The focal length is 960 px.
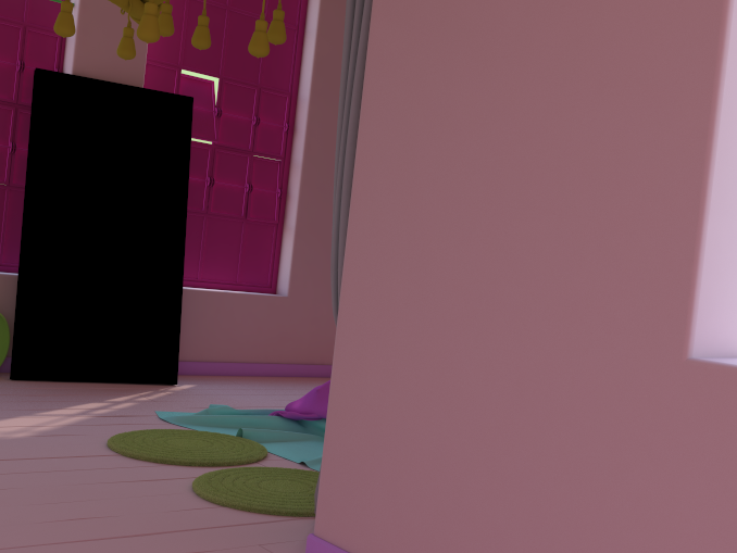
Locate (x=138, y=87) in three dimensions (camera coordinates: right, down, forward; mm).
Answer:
(-1722, -1422, 7438)

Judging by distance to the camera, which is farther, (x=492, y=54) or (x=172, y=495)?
(x=172, y=495)

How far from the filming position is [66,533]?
346 centimetres

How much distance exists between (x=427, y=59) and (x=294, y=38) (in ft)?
19.0

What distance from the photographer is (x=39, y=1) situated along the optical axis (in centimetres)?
732

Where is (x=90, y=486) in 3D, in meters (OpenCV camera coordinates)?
(-1.17, 0.89, 4.15)

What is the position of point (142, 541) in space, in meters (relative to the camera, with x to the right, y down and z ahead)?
(-0.79, 0.94, 3.46)

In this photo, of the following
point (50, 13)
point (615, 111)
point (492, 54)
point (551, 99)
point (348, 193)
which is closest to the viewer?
point (615, 111)

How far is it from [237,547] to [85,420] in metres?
2.38

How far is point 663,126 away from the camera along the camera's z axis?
232cm

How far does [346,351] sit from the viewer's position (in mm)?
3276

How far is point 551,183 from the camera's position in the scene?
2.59 metres

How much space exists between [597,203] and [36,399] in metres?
4.64

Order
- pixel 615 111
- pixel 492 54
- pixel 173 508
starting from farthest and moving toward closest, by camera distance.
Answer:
pixel 173 508 → pixel 492 54 → pixel 615 111

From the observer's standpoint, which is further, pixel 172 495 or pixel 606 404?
pixel 172 495

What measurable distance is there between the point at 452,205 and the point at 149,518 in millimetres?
1783

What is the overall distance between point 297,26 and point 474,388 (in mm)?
6453

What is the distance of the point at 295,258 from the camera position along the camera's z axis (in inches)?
336

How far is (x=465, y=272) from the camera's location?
2.84 metres

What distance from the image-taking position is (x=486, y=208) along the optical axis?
2.79 metres

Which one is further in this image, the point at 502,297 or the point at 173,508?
the point at 173,508

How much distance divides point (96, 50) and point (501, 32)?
17.2 ft

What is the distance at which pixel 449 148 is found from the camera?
2941mm
